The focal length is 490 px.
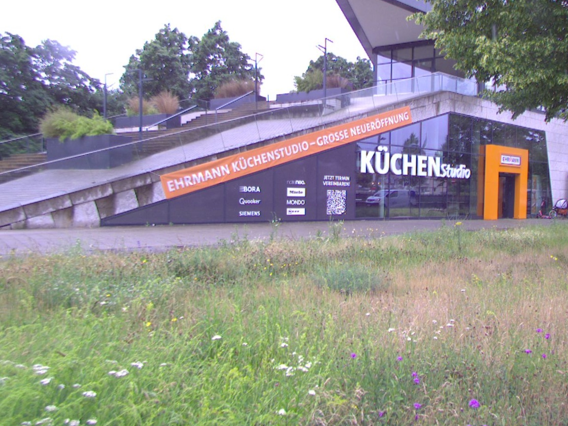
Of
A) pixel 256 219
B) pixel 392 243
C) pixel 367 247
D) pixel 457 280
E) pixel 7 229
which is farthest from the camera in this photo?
pixel 256 219

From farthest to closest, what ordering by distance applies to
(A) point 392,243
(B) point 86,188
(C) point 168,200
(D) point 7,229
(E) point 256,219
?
(E) point 256,219
(C) point 168,200
(B) point 86,188
(D) point 7,229
(A) point 392,243

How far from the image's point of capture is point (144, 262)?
7176 mm

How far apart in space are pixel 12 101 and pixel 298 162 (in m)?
27.9

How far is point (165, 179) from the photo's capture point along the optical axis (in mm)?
17022

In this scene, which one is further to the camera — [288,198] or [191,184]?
[288,198]

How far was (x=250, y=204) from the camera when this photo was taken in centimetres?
1862

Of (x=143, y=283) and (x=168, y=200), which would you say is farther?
(x=168, y=200)

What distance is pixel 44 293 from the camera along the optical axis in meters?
5.13

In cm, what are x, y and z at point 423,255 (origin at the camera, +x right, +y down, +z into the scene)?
(269, 80, 918)

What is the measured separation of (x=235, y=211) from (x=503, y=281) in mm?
12745

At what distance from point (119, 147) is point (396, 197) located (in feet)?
95.5

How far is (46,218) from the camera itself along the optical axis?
1539 cm

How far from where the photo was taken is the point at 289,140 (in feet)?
63.4

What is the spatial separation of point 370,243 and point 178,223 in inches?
348

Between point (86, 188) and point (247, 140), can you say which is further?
point (247, 140)

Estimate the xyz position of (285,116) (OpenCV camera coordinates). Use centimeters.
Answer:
(14, -448, 2382)

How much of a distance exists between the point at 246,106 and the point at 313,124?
9878 mm

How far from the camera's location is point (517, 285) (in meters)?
5.84

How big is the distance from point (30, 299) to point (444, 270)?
565cm

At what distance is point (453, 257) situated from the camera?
28.7 ft

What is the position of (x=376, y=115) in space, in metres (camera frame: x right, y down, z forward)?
(4.12, -4.19, 21.44)

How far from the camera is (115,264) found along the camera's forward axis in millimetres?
7043
